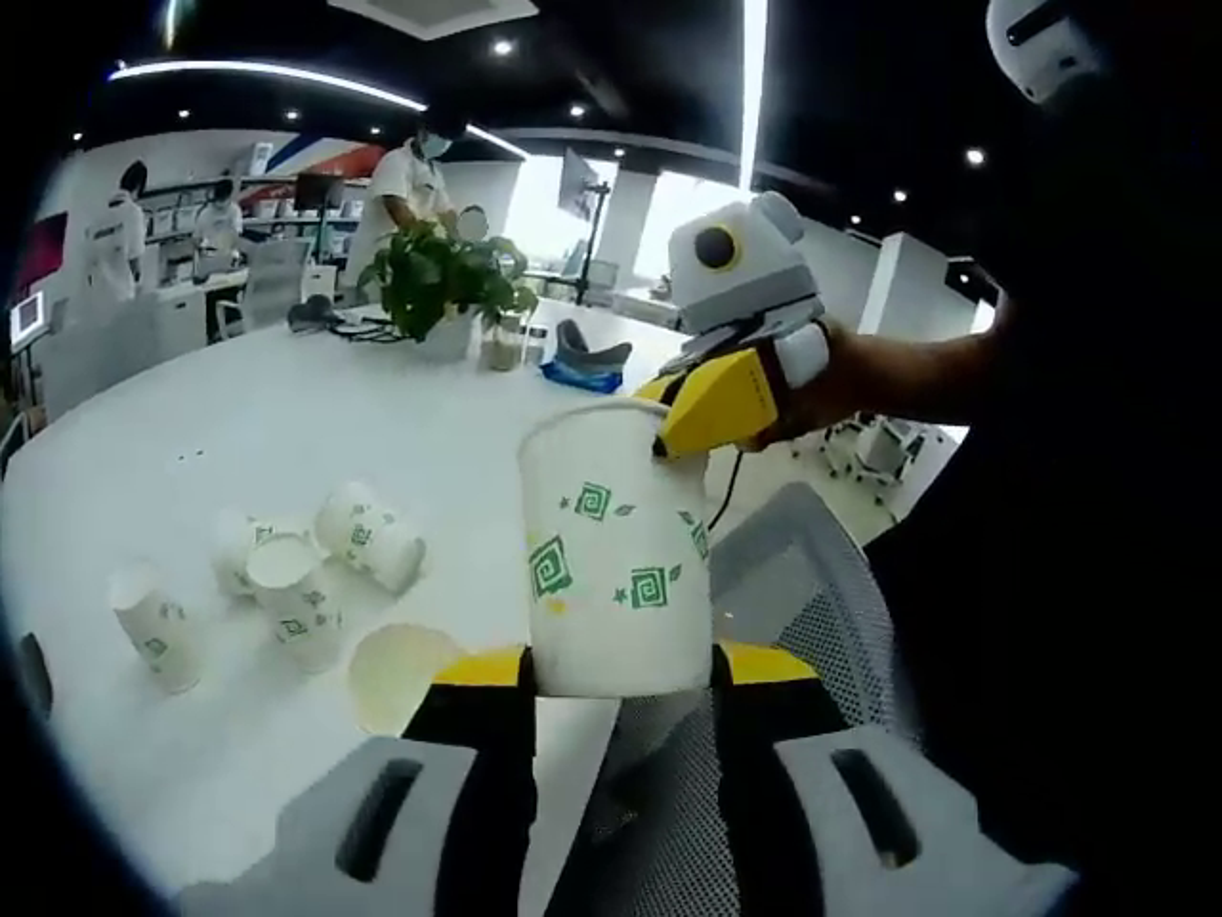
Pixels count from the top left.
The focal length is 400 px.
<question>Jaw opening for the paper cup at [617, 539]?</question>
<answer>~2.0 inches.</answer>
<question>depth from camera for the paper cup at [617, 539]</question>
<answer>~4.0 inches.</answer>
